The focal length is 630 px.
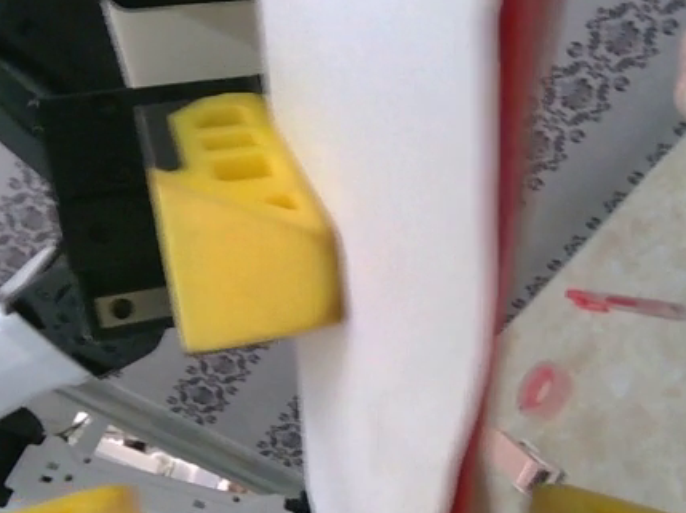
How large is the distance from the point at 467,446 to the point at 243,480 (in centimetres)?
80.1

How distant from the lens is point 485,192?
4.8 cm

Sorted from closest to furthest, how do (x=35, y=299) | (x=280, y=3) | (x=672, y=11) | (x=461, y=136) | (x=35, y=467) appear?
(x=461, y=136)
(x=280, y=3)
(x=35, y=299)
(x=35, y=467)
(x=672, y=11)

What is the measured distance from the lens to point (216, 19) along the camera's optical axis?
15.6 cm

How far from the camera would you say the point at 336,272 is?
95 millimetres

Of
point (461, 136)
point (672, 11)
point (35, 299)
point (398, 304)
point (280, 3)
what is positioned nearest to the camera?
point (461, 136)

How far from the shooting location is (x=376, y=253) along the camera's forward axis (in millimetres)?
76

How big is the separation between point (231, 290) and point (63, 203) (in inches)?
2.89

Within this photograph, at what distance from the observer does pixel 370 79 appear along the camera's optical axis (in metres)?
0.067

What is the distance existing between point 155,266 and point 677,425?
1.162 ft

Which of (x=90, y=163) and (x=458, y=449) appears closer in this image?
(x=458, y=449)

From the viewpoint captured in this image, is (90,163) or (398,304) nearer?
(398,304)

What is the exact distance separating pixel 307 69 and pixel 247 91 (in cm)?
7.2

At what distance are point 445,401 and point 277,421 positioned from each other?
77.4 cm

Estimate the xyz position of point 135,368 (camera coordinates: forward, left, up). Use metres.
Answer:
(0.777, 0.261, -0.140)

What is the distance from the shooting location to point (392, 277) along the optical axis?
0.235ft

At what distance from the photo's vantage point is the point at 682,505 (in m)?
0.355

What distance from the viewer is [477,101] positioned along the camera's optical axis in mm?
46

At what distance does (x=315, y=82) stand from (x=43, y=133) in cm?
8.8

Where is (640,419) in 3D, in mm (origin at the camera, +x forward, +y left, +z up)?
(416, -197, -108)

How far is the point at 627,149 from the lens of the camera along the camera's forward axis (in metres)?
0.621

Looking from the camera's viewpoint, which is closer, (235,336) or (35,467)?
(235,336)

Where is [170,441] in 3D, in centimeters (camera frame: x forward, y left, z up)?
(79.3, 22.2, -23.8)
